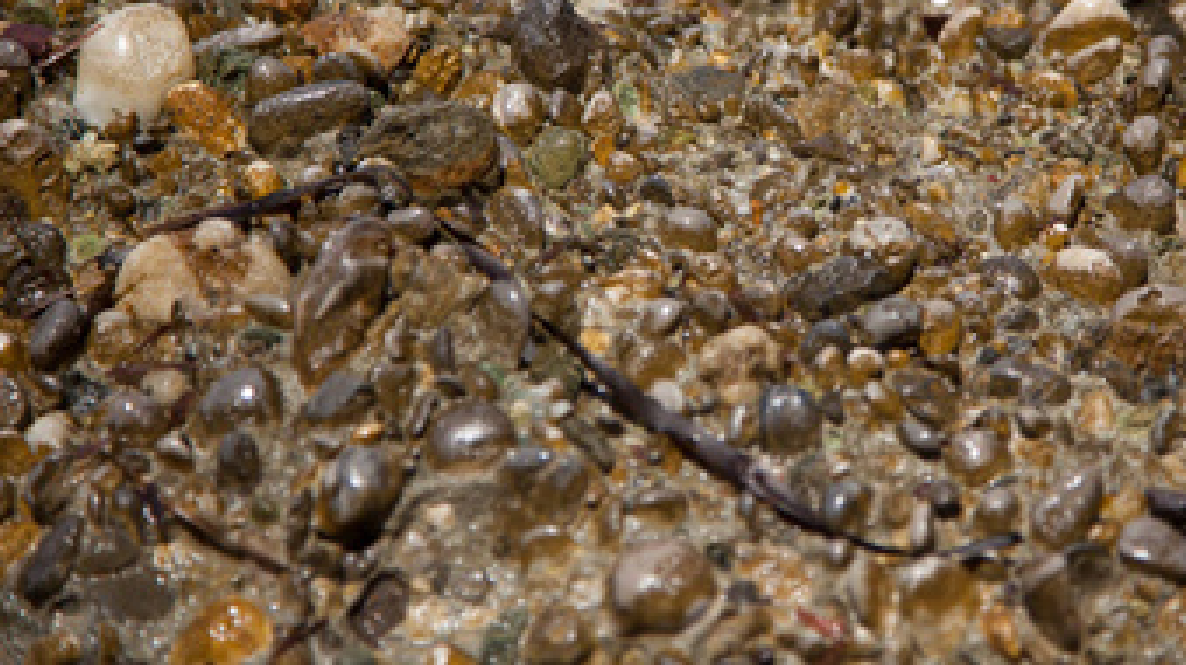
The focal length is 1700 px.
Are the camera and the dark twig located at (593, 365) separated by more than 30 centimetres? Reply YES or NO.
NO
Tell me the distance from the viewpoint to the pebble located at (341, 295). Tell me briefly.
Depth: 14.6 centimetres.
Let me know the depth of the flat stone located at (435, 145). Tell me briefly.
15.7 centimetres, roughly.
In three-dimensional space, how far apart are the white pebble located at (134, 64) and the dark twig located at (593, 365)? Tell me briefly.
Best guess: 5.4 centimetres.
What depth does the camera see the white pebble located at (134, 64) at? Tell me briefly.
Estimated at 16.2 centimetres.
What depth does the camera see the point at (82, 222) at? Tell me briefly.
I'd estimate 15.8 centimetres.
